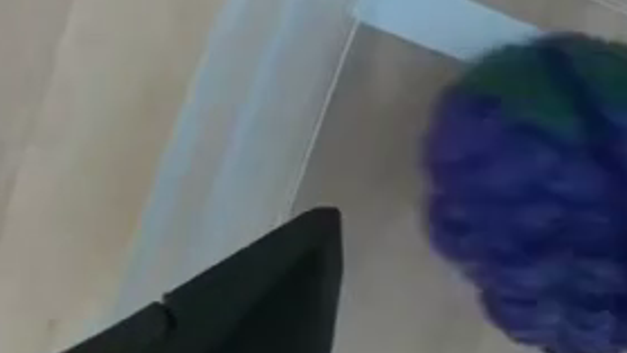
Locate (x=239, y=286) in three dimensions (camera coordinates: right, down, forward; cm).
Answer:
(-0.7, 1.2, 8.3)

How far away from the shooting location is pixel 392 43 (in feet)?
0.476

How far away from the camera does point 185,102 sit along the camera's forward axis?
0.477ft

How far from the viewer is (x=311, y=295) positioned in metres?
0.092

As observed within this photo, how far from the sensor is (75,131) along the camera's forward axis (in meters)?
0.145

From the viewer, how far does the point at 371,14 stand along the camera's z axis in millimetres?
144

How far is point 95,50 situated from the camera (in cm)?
14.3

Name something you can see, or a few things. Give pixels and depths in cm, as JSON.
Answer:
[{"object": "purple grape", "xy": [567, 194], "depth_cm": 11.4}]

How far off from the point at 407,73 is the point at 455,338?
58mm

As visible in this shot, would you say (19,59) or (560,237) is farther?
(19,59)

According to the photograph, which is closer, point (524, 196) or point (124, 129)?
point (524, 196)

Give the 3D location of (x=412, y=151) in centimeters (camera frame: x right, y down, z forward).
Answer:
(2.1, -0.5, 14.9)

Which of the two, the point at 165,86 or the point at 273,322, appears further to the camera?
the point at 165,86

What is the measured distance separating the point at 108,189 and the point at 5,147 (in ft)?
0.062

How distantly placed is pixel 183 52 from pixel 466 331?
8.1cm

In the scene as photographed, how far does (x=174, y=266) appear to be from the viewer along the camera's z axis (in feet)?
0.495

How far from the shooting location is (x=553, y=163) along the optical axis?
11.4 centimetres

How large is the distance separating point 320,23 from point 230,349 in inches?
3.37
